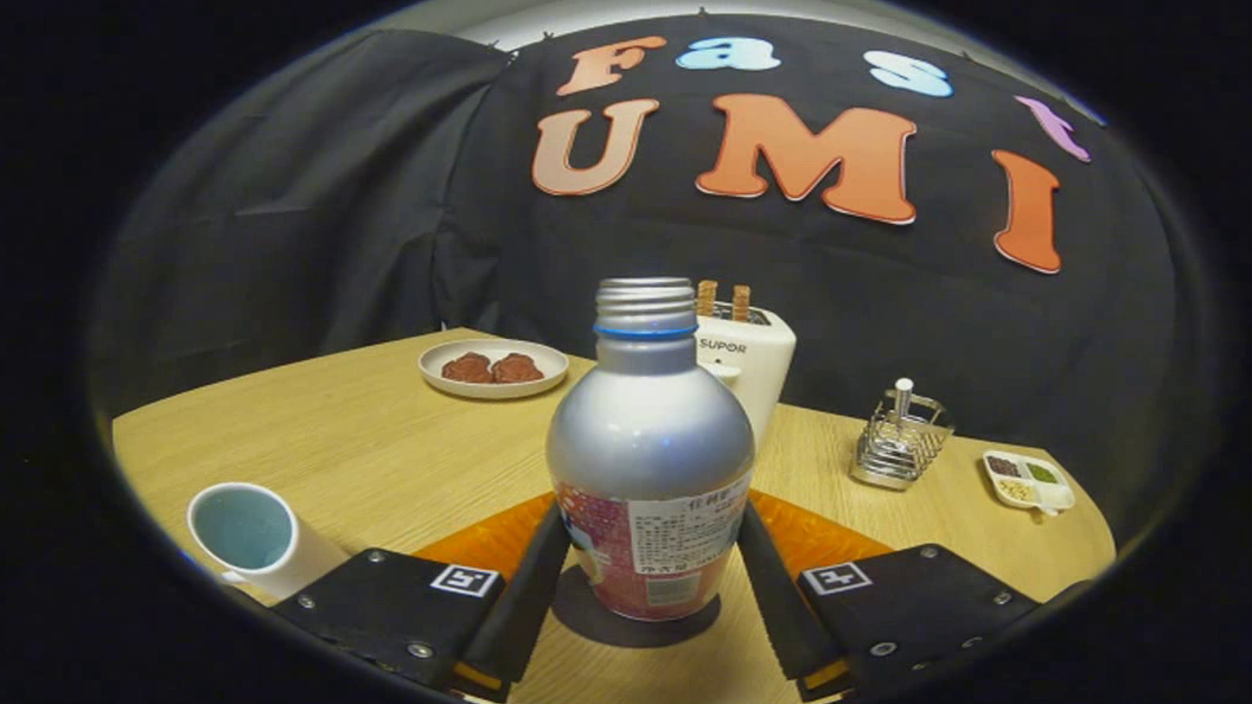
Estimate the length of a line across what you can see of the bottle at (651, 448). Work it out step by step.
Actual size: about 6.1 cm
Endpoints: (551, 424), (752, 472)
Apparent size = sqrt((752 - 551)^2 + (472 - 424)^2) = 207 px
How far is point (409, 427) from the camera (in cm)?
33.3
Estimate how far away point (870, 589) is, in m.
0.063
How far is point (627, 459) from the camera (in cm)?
9.6
